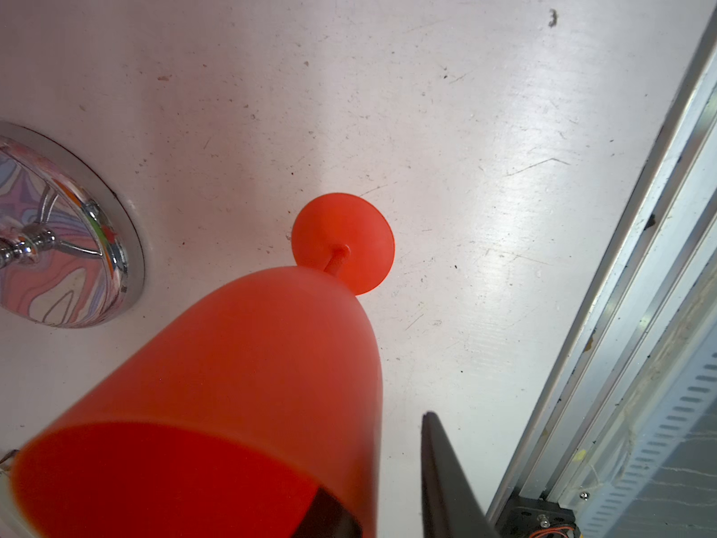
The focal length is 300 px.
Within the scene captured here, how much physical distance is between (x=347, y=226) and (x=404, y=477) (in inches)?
10.74

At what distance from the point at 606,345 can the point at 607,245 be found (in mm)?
80

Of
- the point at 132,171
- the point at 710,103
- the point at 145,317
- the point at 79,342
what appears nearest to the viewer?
the point at 710,103

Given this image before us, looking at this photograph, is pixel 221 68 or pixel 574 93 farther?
pixel 221 68

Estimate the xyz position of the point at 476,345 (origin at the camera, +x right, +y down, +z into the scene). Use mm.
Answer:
(97, 59, 237)

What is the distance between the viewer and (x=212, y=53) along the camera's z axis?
0.18 metres

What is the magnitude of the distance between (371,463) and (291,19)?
0.20m

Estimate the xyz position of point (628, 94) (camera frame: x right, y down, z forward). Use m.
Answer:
(0.150, -0.090, 0.150)

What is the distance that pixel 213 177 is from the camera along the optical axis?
0.702 ft

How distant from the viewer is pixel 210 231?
233mm

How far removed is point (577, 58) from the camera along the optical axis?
14.8cm

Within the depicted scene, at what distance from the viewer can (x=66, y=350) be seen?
1.042ft

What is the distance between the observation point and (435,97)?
6.64 inches

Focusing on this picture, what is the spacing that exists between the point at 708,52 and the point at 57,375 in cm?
56.1

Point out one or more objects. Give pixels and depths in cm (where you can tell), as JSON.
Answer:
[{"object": "white table", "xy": [490, 186], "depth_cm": 18.4}, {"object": "red wine glass", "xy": [253, 372]}]

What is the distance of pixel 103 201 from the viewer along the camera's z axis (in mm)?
227

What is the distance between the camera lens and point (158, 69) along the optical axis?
0.19 meters

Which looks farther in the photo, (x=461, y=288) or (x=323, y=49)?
(x=461, y=288)
